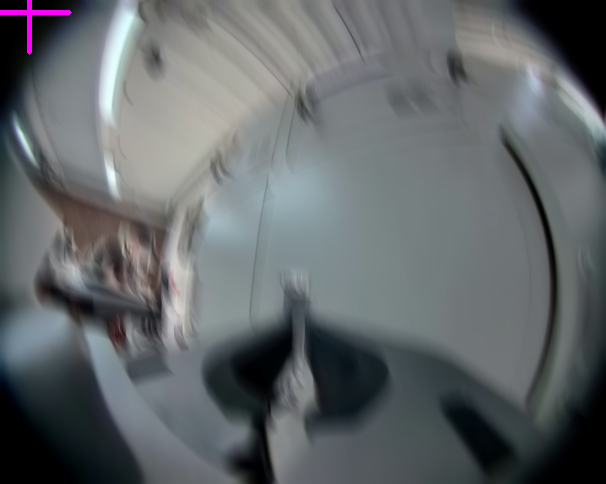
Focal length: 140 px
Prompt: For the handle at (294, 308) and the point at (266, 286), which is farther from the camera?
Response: point at (266, 286)

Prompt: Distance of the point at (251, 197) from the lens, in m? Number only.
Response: 0.237

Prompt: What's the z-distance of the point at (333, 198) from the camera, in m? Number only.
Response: 0.146

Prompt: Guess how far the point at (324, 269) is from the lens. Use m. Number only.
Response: 0.132

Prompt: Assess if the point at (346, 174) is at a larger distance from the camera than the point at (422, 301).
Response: Yes

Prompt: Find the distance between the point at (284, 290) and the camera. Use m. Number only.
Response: 0.150

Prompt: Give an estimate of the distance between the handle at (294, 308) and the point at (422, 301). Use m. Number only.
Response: 0.115

